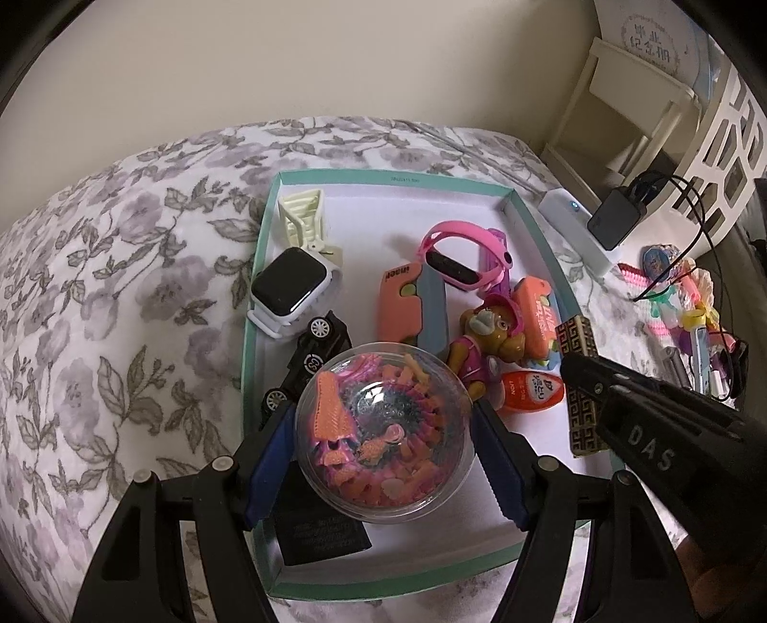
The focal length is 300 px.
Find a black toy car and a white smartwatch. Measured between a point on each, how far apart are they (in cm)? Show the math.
Black toy car: pixel (323, 340), depth ~ 14.8 cm
White smartwatch: pixel (299, 282), depth ~ 14.6 cm
Difference across the image ~ 3.2 cm
Depth difference = 14.8 - 14.6 = 0.2 cm
Straight-line distance = sqrt(difference across the image**2 + depth difference**2) = sqrt(3.2**2 + 0.2**2) = 3.2 cm
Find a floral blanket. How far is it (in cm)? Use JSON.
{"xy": [137, 388], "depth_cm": 14.8}
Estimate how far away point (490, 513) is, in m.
0.14
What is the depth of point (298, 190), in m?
0.23
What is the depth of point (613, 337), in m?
0.23
